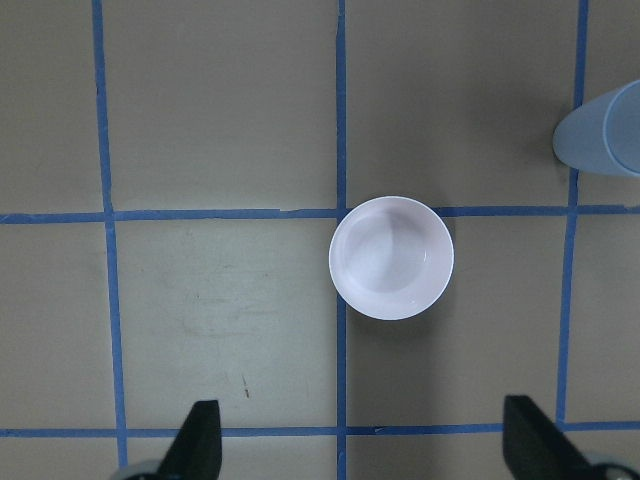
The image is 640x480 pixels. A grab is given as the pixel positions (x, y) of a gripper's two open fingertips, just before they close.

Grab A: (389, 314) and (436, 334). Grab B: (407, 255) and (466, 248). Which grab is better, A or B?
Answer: B

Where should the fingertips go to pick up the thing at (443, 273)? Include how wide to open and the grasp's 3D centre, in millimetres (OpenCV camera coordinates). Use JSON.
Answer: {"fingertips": [[410, 261], [458, 278]], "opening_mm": 53, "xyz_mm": [113, 28, 468]}

